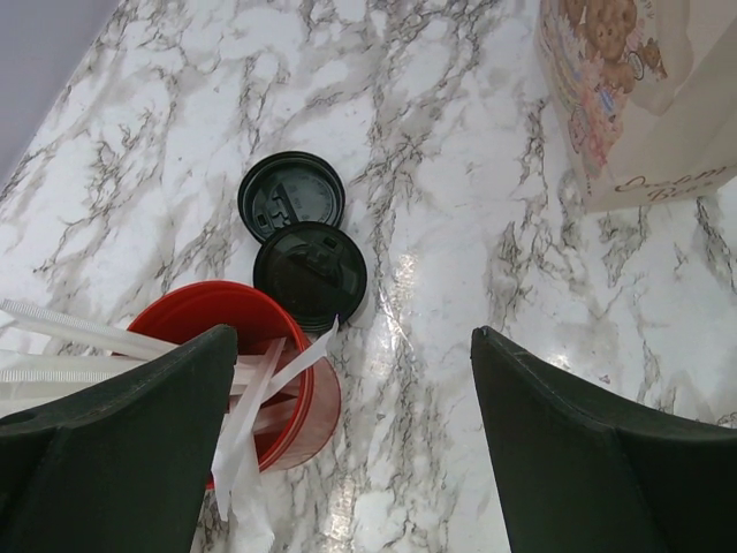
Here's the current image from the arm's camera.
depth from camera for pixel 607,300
0.383 m
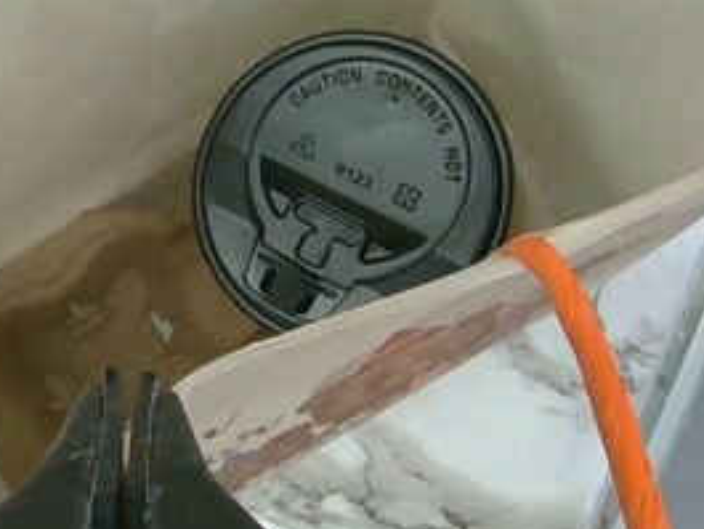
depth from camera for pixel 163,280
0.348 m
